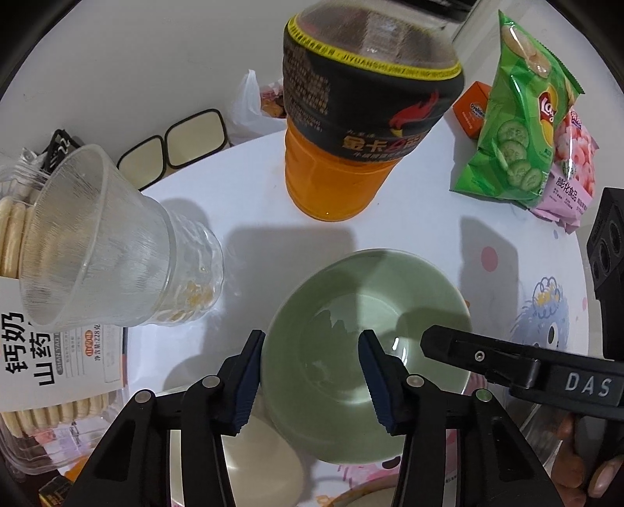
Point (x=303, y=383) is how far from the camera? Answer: 14.5 cm.
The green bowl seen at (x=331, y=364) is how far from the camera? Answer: 15.5 cm.
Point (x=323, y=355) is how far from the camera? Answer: 15.5 cm.
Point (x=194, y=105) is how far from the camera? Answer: 58.3 cm.
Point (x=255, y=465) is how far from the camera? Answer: 15.0 cm.
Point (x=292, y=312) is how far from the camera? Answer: 12.1 cm.
